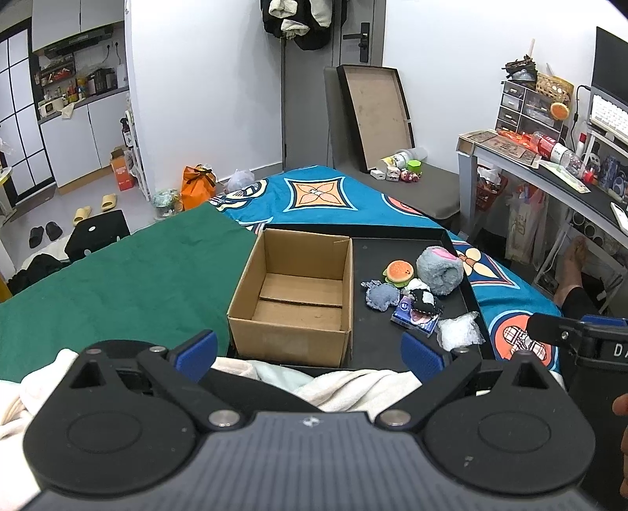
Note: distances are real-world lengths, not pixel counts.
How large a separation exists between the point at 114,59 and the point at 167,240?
2.75 meters

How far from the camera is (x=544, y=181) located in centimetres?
45.8

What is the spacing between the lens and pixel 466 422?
0.05 meters

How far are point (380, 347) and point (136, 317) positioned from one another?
444 mm

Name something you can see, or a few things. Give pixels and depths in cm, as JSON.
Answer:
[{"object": "burger plush", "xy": [399, 272], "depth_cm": 52.4}, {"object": "black stitched pouch", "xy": [425, 301], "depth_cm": 45.2}, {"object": "black tray", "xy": [373, 345], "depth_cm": 44.2}, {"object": "desk", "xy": [554, 178], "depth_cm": 45.4}, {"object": "empty cardboard box", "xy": [293, 295], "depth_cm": 50.8}, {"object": "green cloth", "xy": [117, 283], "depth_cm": 54.0}]

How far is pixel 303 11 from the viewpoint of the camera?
99.7cm

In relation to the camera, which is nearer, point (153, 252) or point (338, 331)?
point (338, 331)

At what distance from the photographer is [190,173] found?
1.45m

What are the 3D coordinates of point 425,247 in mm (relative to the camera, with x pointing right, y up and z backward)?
(261, 35, -627)

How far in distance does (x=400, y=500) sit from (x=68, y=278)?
0.79 meters

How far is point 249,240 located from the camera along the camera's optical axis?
659 millimetres

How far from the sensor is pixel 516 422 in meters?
0.05

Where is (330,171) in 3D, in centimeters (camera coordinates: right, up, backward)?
(6.6, 29.7, -92.2)

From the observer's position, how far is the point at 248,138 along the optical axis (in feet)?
5.74

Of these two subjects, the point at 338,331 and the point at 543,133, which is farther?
the point at 543,133

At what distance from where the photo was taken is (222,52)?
1.29 meters

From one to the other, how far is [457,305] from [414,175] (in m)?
0.62

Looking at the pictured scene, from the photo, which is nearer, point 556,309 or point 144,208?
point 556,309
